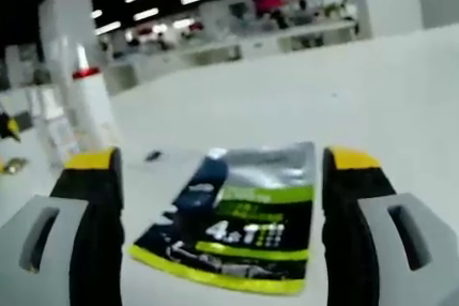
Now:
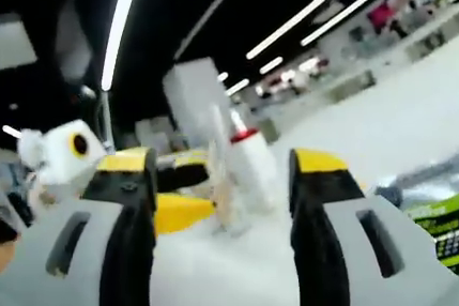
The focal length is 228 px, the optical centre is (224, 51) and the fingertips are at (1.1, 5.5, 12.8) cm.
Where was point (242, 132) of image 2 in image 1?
[84, 69]
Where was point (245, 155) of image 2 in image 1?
[84, 94]
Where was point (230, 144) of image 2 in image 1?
[72, 80]
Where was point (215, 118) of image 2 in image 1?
[63, 49]
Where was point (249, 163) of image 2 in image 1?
[87, 102]
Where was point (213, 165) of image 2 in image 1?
[54, 99]
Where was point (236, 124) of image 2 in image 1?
[80, 60]
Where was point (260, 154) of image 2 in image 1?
[98, 95]
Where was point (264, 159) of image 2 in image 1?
[101, 102]
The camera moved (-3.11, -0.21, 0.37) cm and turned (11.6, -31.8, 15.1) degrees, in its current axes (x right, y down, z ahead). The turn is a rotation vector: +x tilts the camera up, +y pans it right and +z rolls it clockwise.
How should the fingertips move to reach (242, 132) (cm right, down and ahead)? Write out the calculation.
Match in image 1: (84, 69)
Lens distortion: too large to triangulate
Depth ≈ 30.4 cm
Right of the camera ≈ 2.5 cm
Down from the camera ≈ 11.2 cm
Offset = (right, down, depth) − fingertips = (2.5, 11.2, 30.4) − (1.1, 5.5, 12.8) = (1.4, 5.7, 17.6) cm
Between the fingers? no
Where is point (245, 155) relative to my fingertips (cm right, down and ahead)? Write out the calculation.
Match in image 1: (84, 94)
Lens distortion: too large to triangulate
Depth ≈ 29.2 cm
Right of the camera ≈ 3.0 cm
Down from the camera ≈ 14.4 cm
Offset = (right, down, depth) − fingertips = (3.0, 14.4, 29.2) − (1.1, 5.5, 12.8) = (1.9, 8.9, 16.4) cm
Between the fingers? no
